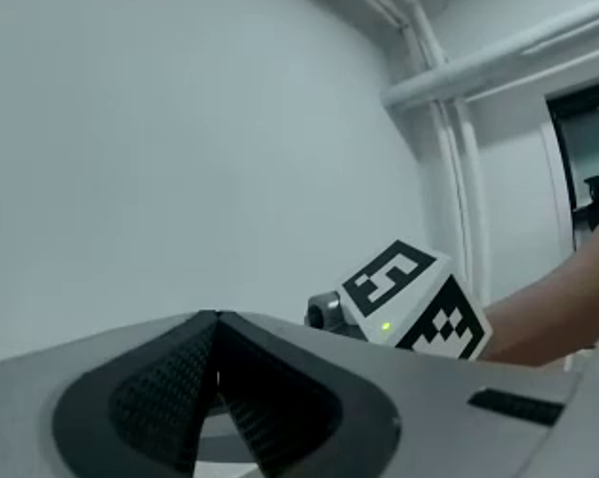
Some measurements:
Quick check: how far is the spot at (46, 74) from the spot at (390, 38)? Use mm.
It's about 2541 millimetres.

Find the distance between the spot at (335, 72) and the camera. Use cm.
About 157.5 centimetres.

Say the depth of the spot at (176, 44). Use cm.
That's 83.2 centimetres.

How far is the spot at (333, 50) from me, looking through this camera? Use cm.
159.5 centimetres.

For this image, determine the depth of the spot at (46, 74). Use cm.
I'd estimate 51.6 centimetres.

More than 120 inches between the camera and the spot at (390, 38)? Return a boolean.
false

